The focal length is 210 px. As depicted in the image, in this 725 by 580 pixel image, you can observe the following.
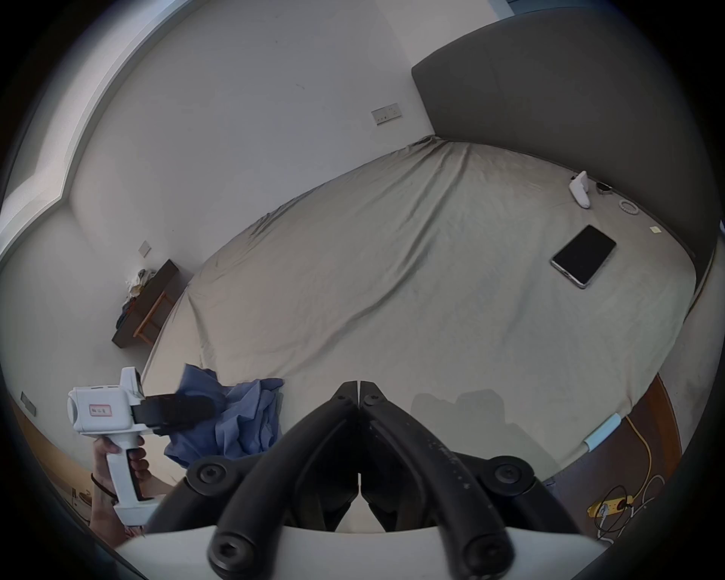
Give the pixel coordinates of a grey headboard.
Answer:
[588,99]

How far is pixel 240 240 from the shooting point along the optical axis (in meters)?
1.19

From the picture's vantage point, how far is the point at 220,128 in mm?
885

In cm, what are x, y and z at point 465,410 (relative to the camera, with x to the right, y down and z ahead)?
(11.1, 12.8, 19.0)

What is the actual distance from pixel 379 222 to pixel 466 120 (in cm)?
76.3

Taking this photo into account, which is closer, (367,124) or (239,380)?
(239,380)

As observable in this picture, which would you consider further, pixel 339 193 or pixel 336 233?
pixel 339 193

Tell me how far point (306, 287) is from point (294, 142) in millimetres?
1107

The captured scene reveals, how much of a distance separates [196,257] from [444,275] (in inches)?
73.49

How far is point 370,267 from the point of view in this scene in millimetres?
426

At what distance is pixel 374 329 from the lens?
12.51 inches

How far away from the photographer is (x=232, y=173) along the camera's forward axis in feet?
3.60

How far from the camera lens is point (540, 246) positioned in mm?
277

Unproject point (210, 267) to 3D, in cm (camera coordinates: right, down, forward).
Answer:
(-98.7, -15.0, 116.0)

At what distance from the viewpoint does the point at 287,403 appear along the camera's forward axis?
28.5cm

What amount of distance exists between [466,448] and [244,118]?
1.63m

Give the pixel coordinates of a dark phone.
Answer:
(583,256)

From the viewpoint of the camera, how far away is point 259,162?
1.10 m

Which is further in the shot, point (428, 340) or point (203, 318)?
point (203, 318)
